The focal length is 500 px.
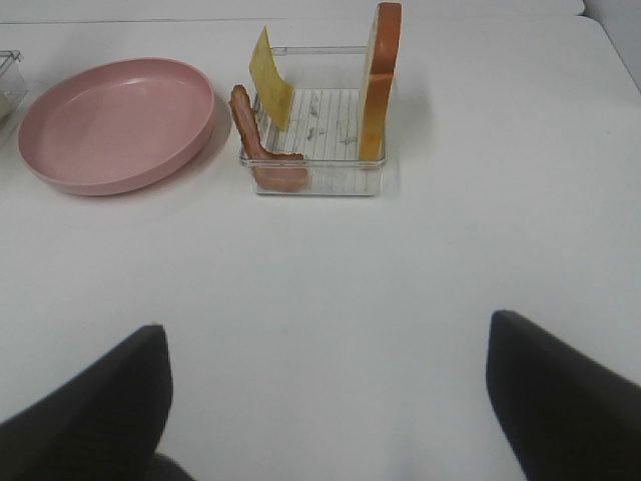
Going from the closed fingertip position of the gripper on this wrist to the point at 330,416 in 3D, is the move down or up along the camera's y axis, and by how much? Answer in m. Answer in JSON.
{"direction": "down", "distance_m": 0.102}

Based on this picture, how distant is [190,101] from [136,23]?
23.7cm

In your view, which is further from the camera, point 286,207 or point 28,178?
point 28,178

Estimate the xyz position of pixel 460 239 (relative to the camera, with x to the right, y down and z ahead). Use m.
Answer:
(0.122, 0.015, 0.436)

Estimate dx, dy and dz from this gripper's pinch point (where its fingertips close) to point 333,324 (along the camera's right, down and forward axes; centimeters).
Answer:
(1.0, 4.8, 26.9)

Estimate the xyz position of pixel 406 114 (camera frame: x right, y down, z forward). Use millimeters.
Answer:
(94, -119, 553)

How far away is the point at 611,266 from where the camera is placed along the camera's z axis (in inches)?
16.12

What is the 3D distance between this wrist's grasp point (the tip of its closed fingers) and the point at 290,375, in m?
0.259

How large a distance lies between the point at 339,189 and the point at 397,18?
156 millimetres

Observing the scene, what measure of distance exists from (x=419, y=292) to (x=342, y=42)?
389mm

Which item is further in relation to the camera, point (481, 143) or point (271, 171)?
point (481, 143)

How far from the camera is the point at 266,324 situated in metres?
0.394

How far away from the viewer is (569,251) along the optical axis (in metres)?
0.422

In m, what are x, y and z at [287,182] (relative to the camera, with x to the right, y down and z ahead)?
(-0.031, -0.037, 0.471)

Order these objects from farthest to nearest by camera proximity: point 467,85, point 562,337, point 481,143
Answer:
point 467,85 > point 481,143 > point 562,337

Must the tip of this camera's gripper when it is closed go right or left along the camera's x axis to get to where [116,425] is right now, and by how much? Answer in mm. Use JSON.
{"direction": "left", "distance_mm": 37}

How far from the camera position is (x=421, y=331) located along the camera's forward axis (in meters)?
0.381

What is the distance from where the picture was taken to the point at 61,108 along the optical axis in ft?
1.875

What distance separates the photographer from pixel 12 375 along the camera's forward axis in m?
0.380

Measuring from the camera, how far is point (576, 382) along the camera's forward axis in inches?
3.34

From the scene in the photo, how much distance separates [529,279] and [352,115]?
0.854 ft

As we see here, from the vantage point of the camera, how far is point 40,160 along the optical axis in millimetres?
514

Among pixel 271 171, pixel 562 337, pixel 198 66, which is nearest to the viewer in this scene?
pixel 562 337

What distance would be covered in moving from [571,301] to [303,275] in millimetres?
211

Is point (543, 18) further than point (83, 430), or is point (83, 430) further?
point (543, 18)

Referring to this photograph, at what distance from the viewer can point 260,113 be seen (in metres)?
0.511

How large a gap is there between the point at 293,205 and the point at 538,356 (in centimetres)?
38.7
